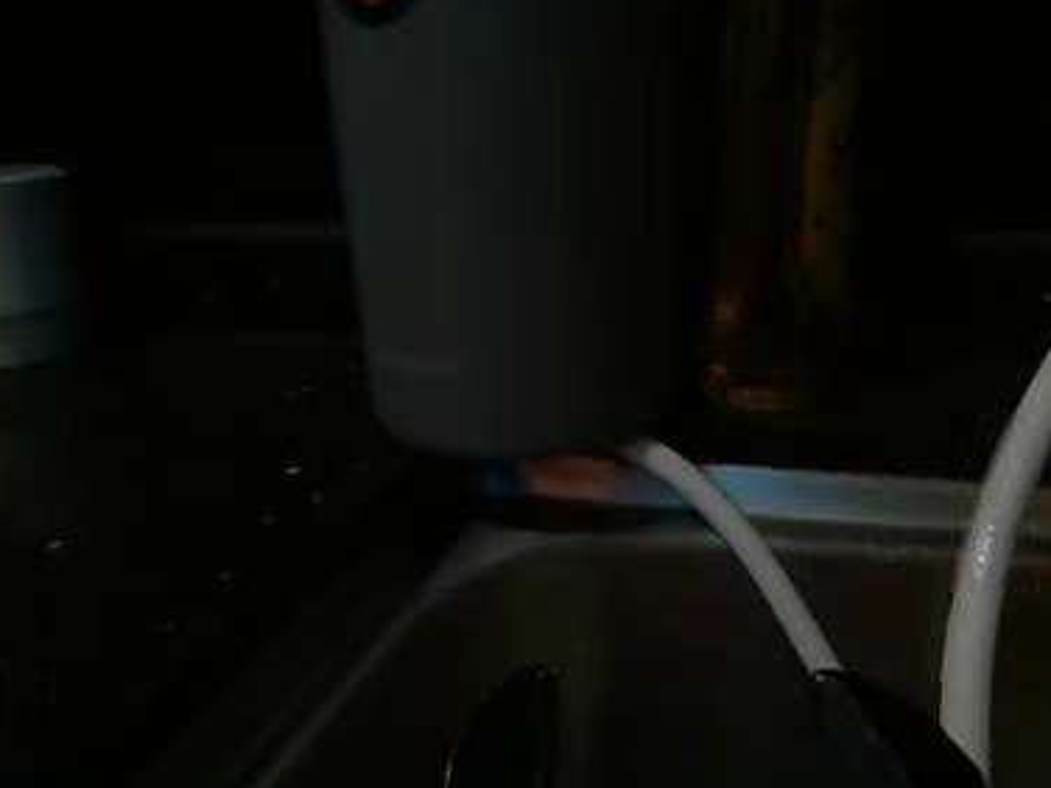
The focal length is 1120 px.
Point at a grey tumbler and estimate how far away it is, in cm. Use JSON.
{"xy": [521, 46], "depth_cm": 33.3}
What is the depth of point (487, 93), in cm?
33.9
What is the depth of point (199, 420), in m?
0.441
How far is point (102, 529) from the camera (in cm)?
34.0
